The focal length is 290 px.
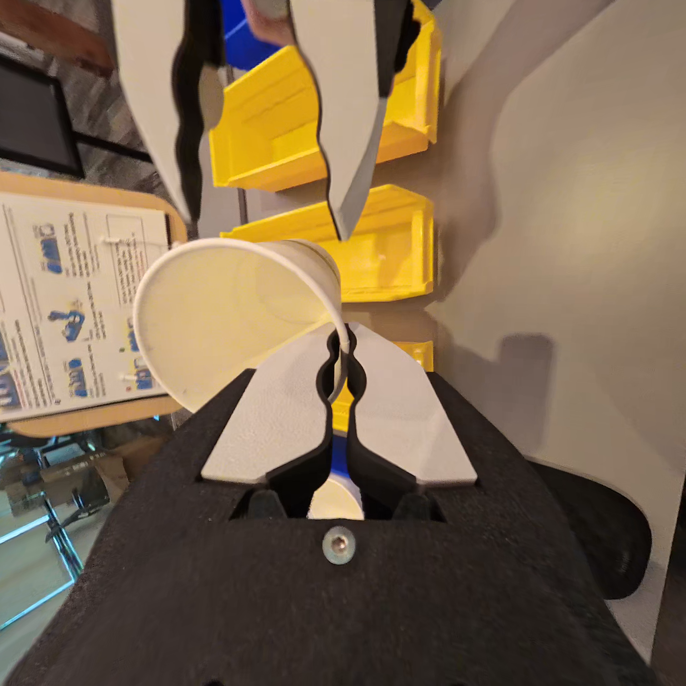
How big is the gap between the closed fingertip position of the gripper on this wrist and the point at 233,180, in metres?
0.359

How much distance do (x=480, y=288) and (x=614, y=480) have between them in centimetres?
23.3

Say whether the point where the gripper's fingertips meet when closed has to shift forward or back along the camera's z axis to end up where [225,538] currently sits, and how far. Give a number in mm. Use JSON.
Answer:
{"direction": "back", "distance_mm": 95}

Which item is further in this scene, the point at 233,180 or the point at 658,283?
the point at 233,180

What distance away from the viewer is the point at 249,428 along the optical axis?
0.075 meters

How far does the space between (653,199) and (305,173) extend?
0.356m

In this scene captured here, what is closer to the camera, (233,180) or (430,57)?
(430,57)

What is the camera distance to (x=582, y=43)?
24.7 cm

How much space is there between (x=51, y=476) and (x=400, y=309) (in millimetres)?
5571

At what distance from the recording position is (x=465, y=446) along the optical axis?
0.071 m

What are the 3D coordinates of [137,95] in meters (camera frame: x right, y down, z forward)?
(-0.081, -0.098, 0.113)

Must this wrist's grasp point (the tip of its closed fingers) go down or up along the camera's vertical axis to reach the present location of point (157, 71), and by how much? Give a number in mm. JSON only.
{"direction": "up", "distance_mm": 94}

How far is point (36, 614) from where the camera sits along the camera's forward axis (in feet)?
9.064

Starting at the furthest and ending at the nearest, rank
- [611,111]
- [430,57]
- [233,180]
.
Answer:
[233,180], [430,57], [611,111]

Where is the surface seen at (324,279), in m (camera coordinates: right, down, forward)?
(-0.008, -0.028, 0.126)

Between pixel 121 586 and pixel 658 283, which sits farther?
pixel 658 283

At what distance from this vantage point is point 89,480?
369.8 centimetres

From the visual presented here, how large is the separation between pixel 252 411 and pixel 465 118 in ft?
1.239

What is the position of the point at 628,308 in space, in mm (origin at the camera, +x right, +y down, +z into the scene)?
(256, -31, 258)

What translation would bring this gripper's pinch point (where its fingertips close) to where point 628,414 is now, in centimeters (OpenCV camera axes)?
(27.0, 7.5, 12.7)

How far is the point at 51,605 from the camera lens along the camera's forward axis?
9.341 feet

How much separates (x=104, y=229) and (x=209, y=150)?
29.1 centimetres

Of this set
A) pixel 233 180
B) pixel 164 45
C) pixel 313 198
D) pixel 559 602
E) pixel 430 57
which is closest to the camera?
pixel 559 602

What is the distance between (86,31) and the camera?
6.680 feet

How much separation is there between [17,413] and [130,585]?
536mm

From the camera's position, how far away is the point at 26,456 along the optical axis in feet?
13.500

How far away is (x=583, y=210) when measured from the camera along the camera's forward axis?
0.265 m
